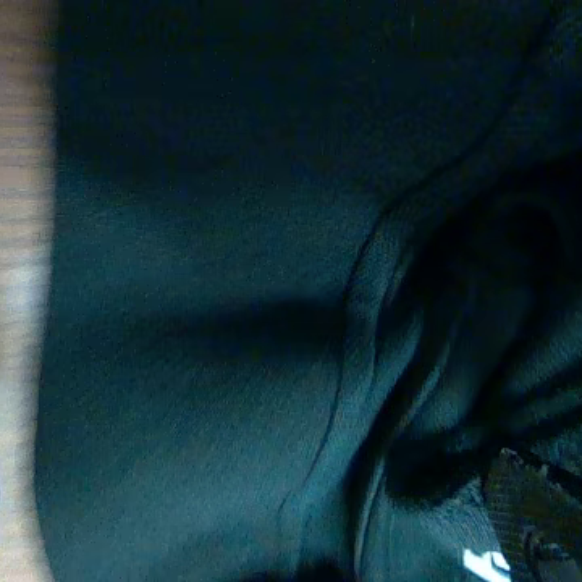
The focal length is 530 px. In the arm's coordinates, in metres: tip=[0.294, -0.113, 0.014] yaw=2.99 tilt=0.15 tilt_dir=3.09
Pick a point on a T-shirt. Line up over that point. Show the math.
T-shirt: at (406, 204)
Where the gripper would land: (224, 402)
Error right in the image ≈ 0.036 m
Error up in the image ≈ 0.044 m
Image right, in the arm's axes = (cos(yaw), sin(yaw)) = (cos(2.99), sin(2.99)) = (-0.989, 0.151)
Image up, in the arm's axes = (-sin(yaw), cos(yaw)) = (-0.151, -0.989)
Move = error right × image right + error up × image up = 0.036 × (-0.989, 0.151) + 0.044 × (-0.151, -0.989) = (-0.042, -0.038) m
Target = tip + move = (0.294, -0.113) + (-0.042, -0.038) = (0.252, -0.151) m
Length of the move = √((-0.042)² + (-0.038)²) = 0.057 m
Lined up already (within 0.02 m)? 0.057 ≥ 0.02, so no
